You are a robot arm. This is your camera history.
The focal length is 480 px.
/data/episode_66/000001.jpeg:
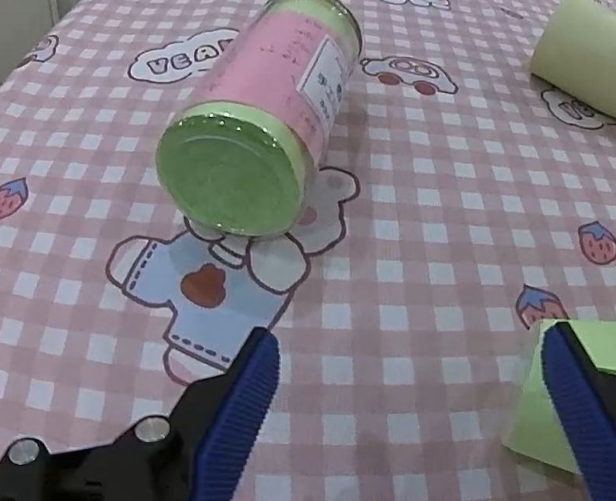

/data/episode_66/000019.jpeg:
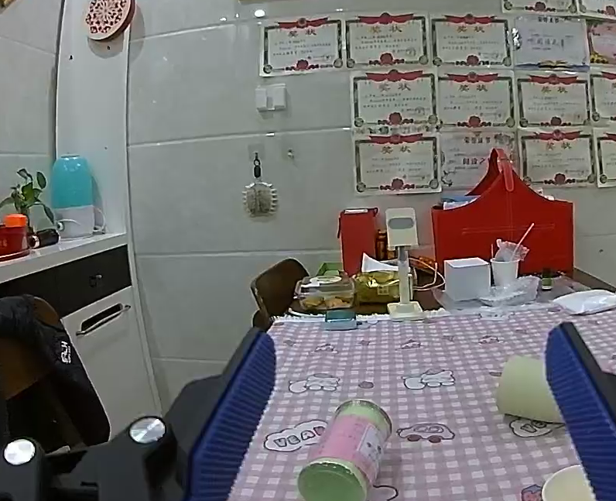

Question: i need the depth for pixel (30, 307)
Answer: 99.7 cm

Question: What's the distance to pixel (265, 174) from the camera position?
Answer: 154.8 cm

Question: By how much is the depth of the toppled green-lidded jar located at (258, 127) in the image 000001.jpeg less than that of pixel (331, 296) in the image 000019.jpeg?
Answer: 96.2 cm

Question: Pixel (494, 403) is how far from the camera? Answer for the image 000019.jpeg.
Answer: 57.7 cm

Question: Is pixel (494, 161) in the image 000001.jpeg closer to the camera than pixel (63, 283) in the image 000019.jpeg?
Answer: yes

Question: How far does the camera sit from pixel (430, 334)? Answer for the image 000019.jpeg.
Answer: 88.0 cm

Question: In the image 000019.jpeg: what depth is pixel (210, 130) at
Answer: 155.8 cm

